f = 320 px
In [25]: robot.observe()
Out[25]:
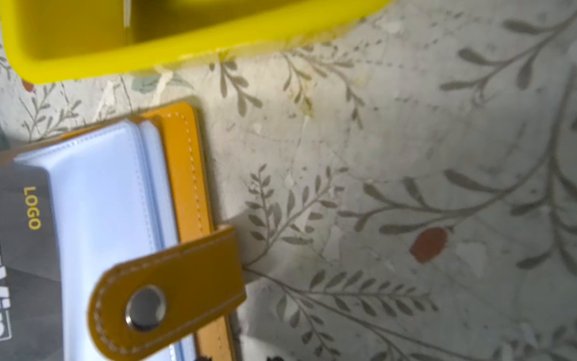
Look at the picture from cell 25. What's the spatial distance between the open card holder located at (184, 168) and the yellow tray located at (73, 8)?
~5.3 centimetres

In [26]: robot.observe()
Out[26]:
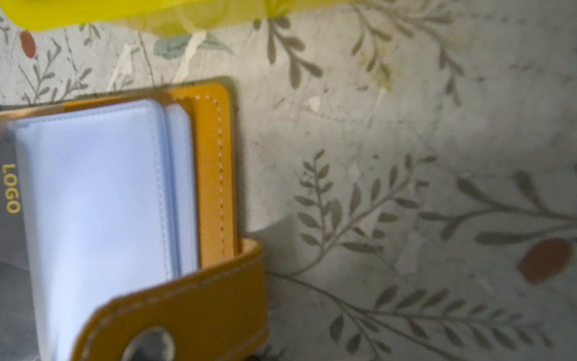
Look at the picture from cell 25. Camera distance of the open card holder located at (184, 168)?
~10.4 centimetres

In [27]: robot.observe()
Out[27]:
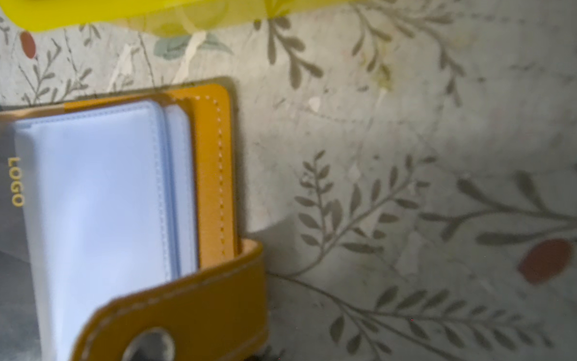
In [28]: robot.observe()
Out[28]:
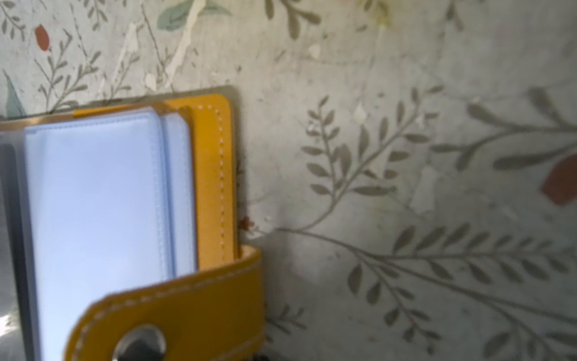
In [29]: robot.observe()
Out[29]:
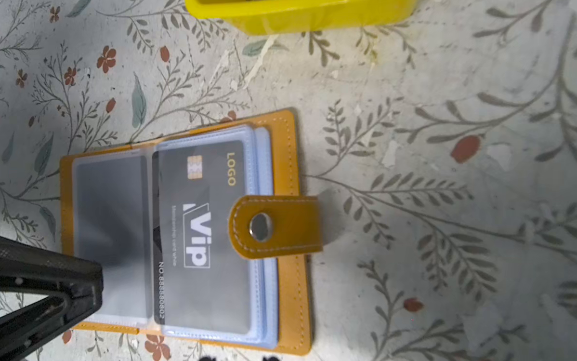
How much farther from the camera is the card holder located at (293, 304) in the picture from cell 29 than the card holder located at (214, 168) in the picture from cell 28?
5.8 centimetres

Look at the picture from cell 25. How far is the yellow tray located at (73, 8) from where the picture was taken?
~8.6 centimetres

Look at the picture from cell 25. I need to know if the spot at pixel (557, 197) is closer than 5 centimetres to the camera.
Nope

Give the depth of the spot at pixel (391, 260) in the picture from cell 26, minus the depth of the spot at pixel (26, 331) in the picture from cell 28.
-2.1 centimetres

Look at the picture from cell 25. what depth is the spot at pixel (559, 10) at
~9.0 centimetres

